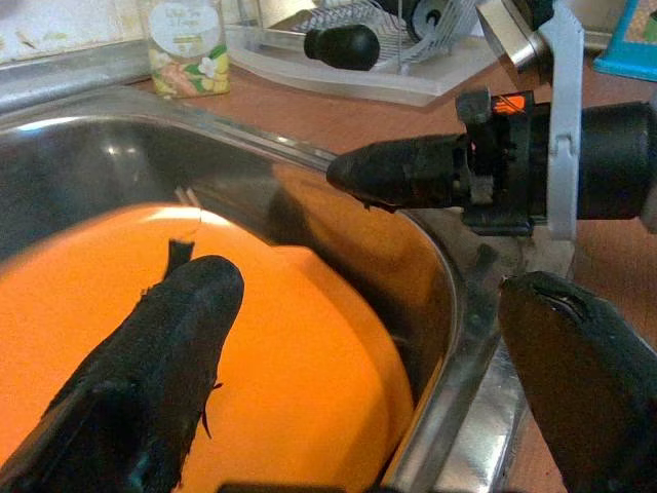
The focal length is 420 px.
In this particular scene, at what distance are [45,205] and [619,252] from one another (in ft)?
1.44

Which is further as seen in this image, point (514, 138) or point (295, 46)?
point (295, 46)

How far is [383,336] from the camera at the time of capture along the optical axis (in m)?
0.25

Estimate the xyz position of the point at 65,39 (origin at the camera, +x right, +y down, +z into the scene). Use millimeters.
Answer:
(-271, -211, 419)

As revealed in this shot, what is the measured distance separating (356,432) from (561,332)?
146mm

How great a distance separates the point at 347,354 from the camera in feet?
0.78

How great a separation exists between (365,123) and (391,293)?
18.3 centimetres

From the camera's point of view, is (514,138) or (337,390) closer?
(514,138)

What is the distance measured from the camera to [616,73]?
0.56 m

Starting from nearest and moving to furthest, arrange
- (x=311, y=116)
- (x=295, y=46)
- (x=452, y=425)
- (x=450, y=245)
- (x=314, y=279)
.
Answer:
1. (x=452, y=425)
2. (x=450, y=245)
3. (x=314, y=279)
4. (x=311, y=116)
5. (x=295, y=46)

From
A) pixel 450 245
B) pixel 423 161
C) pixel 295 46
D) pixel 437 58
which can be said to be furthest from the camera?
pixel 437 58

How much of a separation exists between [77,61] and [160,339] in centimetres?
46.4

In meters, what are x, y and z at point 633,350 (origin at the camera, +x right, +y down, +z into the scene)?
(0.047, 0.016, 0.065)

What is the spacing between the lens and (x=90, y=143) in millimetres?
361

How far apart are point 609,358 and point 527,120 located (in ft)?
0.41

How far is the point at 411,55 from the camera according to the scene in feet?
1.55

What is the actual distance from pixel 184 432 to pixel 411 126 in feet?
1.16

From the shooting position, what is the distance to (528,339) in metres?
0.09

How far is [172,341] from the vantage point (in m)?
0.07

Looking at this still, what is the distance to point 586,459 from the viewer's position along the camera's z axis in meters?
0.07

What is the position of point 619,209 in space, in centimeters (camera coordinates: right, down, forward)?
(11.0, -1.4, 15.7)

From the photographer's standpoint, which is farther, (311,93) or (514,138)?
(311,93)

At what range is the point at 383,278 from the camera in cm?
27.8
